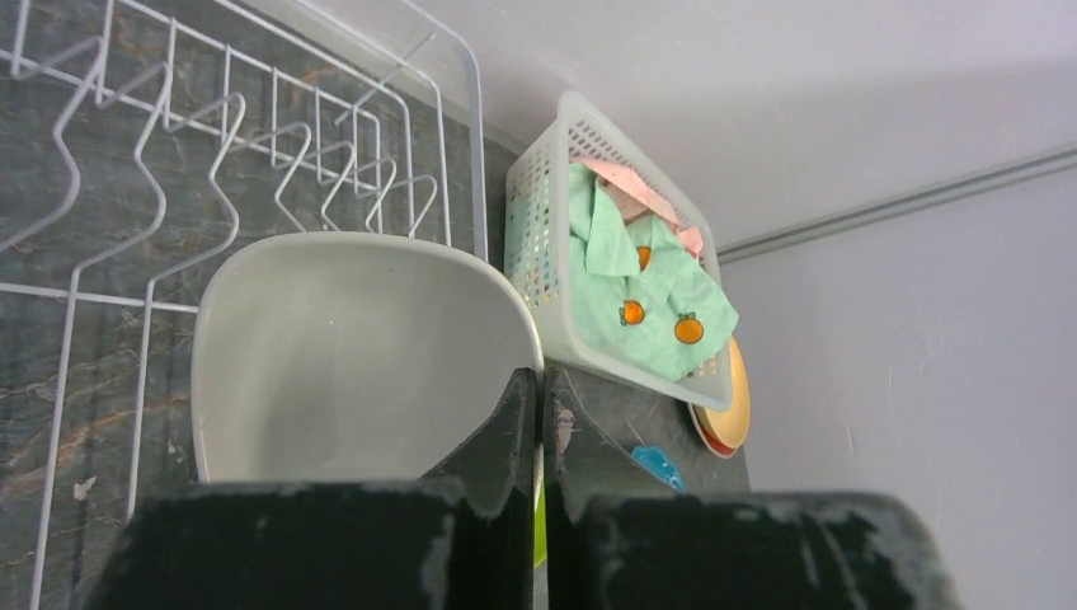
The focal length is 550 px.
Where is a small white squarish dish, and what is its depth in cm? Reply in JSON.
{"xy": [365, 331], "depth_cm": 16.9}
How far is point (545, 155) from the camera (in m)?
0.51
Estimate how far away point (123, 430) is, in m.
0.27
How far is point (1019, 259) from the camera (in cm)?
80.0
